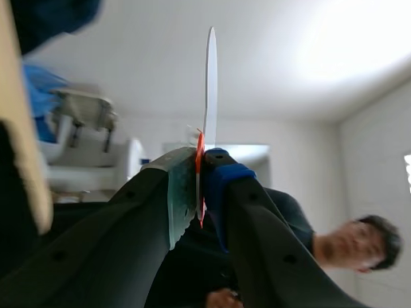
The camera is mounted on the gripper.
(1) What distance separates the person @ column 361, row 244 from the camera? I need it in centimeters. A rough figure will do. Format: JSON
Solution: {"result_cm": 91}
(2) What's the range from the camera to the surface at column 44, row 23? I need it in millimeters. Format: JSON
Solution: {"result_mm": 525}
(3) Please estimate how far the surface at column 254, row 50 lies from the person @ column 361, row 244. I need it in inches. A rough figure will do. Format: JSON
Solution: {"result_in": 43}
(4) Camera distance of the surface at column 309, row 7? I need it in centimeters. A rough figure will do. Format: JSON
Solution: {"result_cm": 129}
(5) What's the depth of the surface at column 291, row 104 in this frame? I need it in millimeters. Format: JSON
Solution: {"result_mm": 2286}
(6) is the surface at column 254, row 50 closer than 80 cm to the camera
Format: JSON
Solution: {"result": false}
